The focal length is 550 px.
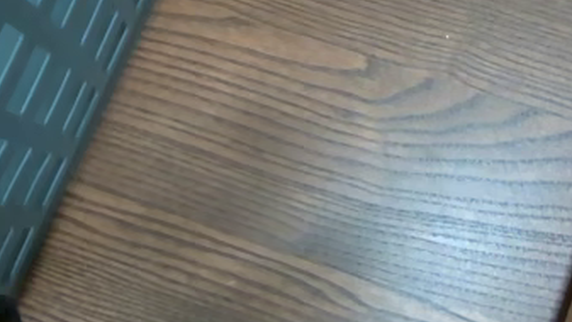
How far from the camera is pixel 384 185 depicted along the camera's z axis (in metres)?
0.312

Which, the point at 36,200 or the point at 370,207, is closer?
the point at 36,200

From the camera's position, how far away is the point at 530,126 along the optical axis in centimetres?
31.1

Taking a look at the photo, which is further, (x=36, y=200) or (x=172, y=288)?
(x=172, y=288)

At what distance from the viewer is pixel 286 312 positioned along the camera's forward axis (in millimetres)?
306

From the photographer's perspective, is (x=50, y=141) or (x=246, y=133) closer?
(x=50, y=141)

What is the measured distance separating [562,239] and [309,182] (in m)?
0.144

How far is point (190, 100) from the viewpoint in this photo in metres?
0.325

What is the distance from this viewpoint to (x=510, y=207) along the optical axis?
0.306m

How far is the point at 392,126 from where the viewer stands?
316 millimetres

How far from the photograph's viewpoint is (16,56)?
0.624ft

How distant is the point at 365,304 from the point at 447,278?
0.047 m

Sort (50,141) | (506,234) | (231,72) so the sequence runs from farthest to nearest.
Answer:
(231,72) → (506,234) → (50,141)

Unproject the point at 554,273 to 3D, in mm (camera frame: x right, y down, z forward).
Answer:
(148, 62, 300)

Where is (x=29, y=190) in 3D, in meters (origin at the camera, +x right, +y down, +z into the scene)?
(-0.113, 0.013, 0.249)

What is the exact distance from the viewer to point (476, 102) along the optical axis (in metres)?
0.315

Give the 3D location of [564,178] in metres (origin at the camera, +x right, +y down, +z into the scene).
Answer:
(0.158, 0.010, 0.306)

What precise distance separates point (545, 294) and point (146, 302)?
0.219 m

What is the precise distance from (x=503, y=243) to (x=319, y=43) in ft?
0.508

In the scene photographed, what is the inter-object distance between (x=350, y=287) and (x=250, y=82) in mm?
130

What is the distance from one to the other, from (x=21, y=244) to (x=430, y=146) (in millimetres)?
219

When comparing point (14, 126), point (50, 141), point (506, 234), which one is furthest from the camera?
point (506, 234)

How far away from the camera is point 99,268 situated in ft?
1.034
